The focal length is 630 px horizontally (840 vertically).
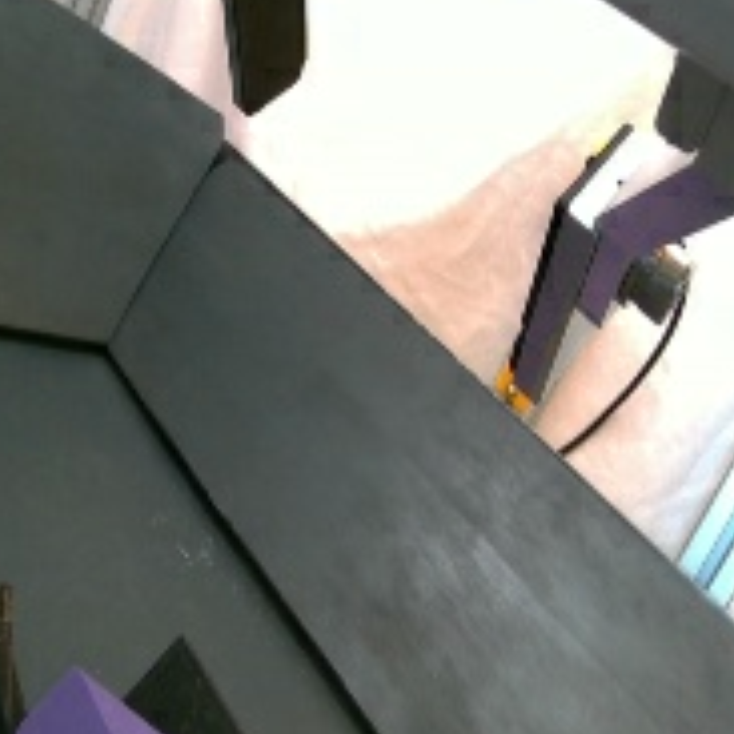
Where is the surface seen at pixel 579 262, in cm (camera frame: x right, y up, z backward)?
(3.6, 1.3, -10.8)

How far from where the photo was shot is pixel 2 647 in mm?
179

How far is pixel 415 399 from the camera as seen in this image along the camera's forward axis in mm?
480

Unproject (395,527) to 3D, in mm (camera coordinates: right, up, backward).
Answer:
(19, -80, -427)

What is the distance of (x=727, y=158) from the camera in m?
0.086

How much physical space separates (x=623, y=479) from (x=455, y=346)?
166 mm

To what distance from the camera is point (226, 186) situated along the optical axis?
60.0 cm

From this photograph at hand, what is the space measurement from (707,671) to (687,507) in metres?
0.137

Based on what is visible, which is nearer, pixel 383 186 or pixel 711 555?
pixel 711 555

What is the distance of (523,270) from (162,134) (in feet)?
1.134

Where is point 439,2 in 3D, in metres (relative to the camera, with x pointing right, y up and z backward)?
(0.075, 0.284, -0.640)

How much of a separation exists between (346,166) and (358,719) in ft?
1.408

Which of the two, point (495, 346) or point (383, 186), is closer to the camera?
point (495, 346)

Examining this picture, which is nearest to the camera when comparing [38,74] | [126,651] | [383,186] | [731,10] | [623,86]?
[731,10]

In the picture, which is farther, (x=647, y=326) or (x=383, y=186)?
(x=383, y=186)

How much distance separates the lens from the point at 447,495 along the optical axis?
44.1 centimetres

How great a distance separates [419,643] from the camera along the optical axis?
0.389 metres

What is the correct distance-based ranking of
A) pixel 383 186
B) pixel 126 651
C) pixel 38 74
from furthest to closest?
1. pixel 383 186
2. pixel 38 74
3. pixel 126 651

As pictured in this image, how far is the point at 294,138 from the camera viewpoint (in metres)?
0.696

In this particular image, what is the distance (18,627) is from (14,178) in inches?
10.49

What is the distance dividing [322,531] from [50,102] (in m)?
0.320

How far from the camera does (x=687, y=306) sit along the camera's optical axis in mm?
517

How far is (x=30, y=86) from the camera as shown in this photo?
0.453m
